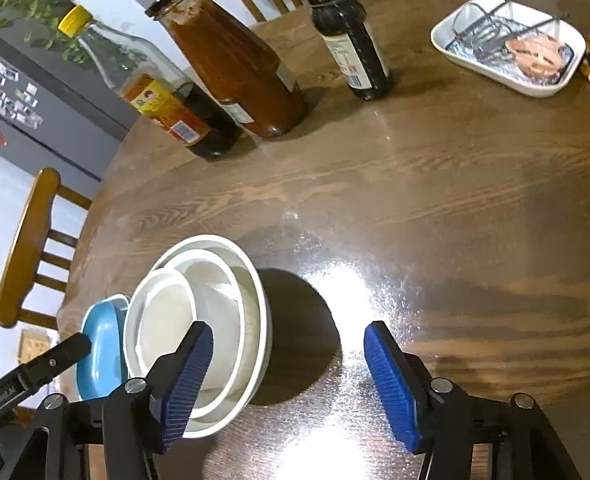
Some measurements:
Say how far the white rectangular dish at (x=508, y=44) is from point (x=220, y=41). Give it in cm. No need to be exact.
25 centimeters
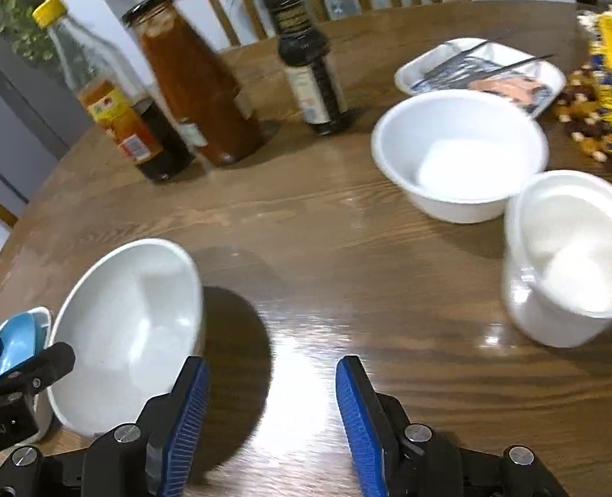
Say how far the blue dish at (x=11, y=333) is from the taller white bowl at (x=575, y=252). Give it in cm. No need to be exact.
53 centimeters
